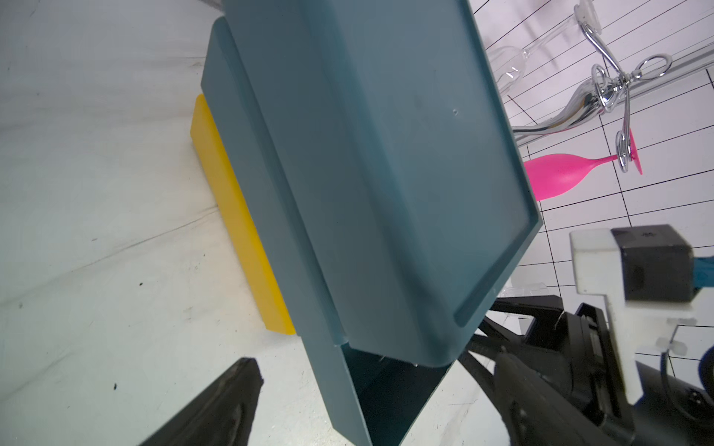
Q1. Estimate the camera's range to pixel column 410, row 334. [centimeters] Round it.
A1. 11 cm.

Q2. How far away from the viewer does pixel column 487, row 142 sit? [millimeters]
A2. 188 mm.

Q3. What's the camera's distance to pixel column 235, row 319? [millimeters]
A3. 249 mm.

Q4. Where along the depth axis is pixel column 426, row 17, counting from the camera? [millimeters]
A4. 160 mm.

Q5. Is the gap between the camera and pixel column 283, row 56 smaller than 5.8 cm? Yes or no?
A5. No.

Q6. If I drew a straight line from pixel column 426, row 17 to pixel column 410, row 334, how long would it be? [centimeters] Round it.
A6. 18 cm.

